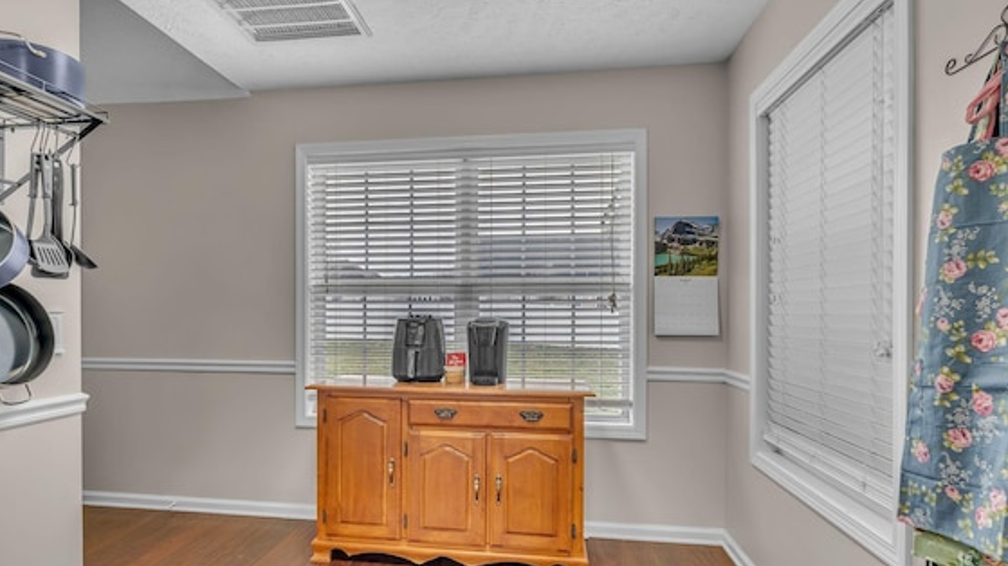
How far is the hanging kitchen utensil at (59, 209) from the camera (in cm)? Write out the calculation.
Endpoints: (57, 157), (62, 277)
Actual size ~ 36.7 cm
Size in pixels = sqrt((62 - 57)**2 + (277 - 157)**2) = 120 px
Focal length ~ 550 px
Depth = focal length * actual size / size in pixels = 550 * 36.7 / 120 = 168.2 cm
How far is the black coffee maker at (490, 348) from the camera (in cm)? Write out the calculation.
Endpoints: (487, 318), (487, 385)
Actual size ~ 34.6 cm
Size in pixels = 385 - 318 = 67 px
Depth = focal length * actual size / size in pixels = 550 * 34.6 / 67 = 284.0 cm
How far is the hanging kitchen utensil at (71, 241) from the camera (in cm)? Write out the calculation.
Endpoints: (69, 164), (89, 269)
Actual size ~ 36.0 cm
Size in pixels = sqrt((89 - 69)**2 + (269 - 164)**2) = 107 px
Depth = focal length * actual size / size in pixels = 550 * 36.0 / 107 = 185.0 cm
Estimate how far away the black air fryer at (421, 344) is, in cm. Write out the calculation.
Endpoints: (418, 315), (418, 382)
Actual size ~ 34.9 cm
Size in pixels = 382 - 315 = 67 px
Depth = focal length * actual size / size in pixels = 550 * 34.9 / 67 = 286.5 cm
